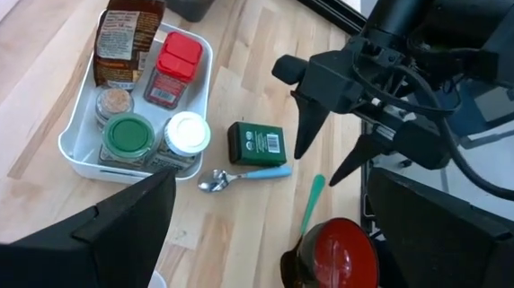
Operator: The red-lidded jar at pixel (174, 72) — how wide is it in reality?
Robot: 45 millimetres.
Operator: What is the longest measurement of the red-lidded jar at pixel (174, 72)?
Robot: 99 millimetres.
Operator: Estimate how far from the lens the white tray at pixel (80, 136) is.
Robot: 342 millimetres.
